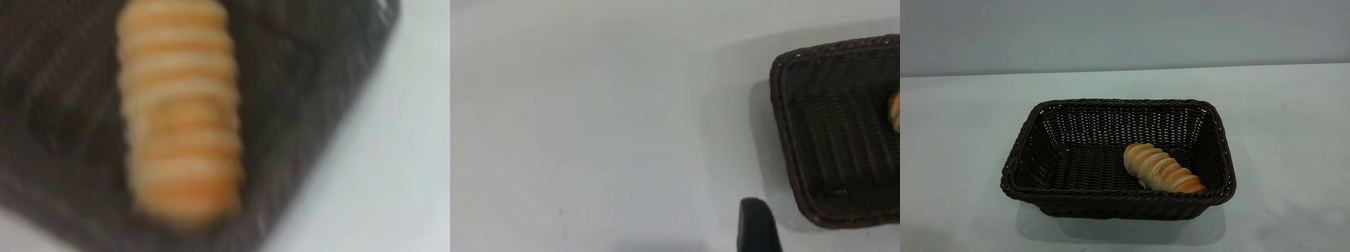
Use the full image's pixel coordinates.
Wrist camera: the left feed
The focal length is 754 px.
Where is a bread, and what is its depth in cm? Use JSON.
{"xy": [178, 96], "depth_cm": 39.5}
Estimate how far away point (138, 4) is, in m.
0.426
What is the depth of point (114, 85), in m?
0.453
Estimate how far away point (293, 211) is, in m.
0.440
